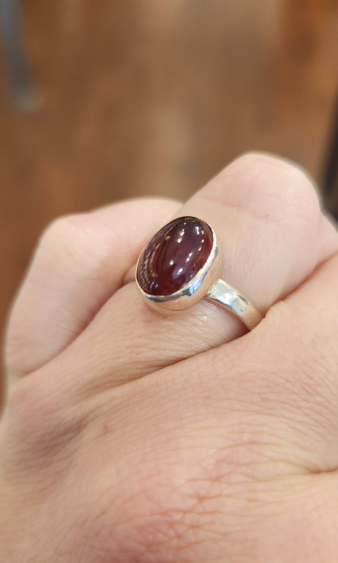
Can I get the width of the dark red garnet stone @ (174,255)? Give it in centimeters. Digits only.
0.9
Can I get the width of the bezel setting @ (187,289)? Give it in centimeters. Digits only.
1.2
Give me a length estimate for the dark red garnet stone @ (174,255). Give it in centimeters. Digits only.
1.4
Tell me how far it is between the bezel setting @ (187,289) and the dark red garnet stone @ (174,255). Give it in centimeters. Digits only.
0.6
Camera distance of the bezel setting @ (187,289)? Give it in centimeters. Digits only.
10.7
